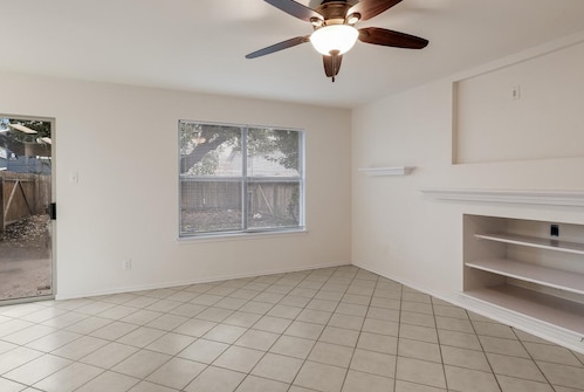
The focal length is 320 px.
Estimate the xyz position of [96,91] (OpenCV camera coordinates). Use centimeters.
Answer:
(-229, -122, 363)

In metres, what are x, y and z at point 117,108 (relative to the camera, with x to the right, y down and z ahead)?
(-2.10, -1.06, 3.73)

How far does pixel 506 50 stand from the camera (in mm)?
2914

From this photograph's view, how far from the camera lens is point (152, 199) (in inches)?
156

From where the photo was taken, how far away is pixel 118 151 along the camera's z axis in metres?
3.76

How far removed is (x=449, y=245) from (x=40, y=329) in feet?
13.7

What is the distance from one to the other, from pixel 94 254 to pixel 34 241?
25.5 inches

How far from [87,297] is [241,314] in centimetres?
191

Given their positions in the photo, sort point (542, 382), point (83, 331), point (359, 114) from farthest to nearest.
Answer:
point (359, 114) → point (83, 331) → point (542, 382)

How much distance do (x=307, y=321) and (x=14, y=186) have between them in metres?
3.51

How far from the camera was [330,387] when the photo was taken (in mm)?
2125

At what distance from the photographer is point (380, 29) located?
199 centimetres

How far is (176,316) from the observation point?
126 inches

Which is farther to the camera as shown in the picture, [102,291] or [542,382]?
[102,291]

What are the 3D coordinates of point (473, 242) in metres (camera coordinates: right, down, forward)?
(1.98, 0.51, 3.57)

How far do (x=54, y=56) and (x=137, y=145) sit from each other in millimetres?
1224

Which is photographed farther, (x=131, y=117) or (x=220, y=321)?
(x=131, y=117)

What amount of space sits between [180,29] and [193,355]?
2530mm

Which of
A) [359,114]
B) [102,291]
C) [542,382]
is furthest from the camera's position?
[359,114]

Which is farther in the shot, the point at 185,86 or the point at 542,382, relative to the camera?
the point at 185,86

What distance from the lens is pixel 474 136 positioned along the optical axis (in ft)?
11.3

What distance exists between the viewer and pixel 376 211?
4.73 m

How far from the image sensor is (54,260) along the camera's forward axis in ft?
11.8
